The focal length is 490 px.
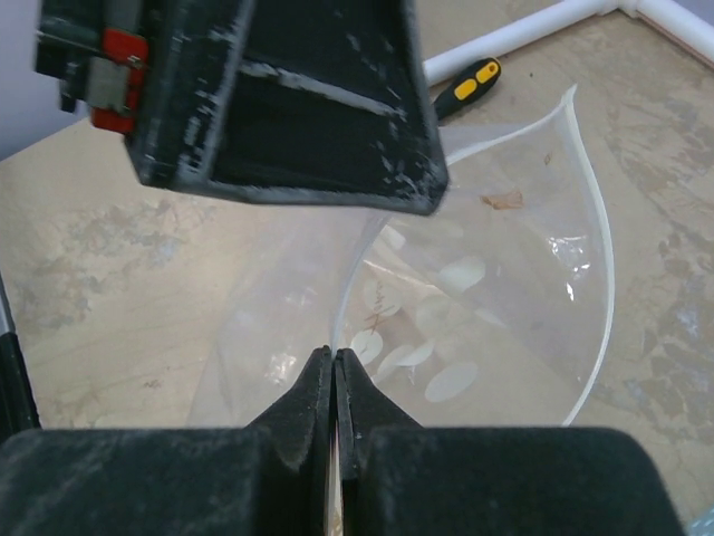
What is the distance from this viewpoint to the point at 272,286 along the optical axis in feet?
1.352

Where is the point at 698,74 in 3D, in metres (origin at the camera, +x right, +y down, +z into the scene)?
(0.329, -0.186, 0.476)

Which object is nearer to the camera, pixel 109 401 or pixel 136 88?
pixel 136 88

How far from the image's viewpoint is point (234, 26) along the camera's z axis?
0.078 metres

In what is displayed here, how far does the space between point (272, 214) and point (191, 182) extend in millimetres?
369

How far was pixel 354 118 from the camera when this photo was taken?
0.110 m

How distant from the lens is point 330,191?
4.45 inches

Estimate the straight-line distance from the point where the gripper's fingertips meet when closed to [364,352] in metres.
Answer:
0.224

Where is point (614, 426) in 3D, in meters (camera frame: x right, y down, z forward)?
(0.175, 0.107, 0.332)

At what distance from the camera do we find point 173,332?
40.2cm

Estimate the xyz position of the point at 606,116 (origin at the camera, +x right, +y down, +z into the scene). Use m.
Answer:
(0.234, -0.142, 0.462)

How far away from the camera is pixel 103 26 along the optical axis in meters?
0.090

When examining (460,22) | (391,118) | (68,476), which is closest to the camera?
(68,476)

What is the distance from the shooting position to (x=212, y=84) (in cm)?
8.0

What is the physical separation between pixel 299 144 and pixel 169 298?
35.2 cm

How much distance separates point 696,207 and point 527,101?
178mm

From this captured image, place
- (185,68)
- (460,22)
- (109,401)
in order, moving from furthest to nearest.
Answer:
(460,22), (109,401), (185,68)

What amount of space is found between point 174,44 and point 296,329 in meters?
0.326

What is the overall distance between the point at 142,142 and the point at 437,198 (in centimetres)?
7.9

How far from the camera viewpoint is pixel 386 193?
0.409 ft

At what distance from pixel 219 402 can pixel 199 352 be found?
48 millimetres

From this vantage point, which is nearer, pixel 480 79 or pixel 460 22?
pixel 480 79

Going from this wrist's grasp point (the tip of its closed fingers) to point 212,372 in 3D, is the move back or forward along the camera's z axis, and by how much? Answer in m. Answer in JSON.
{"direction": "forward", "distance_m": 0.231}

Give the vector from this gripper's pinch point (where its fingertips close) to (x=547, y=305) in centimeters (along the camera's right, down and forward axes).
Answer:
(15.5, 0.1, 23.4)

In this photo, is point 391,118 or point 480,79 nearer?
point 391,118

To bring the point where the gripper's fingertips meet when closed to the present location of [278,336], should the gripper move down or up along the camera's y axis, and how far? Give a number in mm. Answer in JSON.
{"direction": "down", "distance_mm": 27}

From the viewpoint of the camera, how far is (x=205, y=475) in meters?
0.032
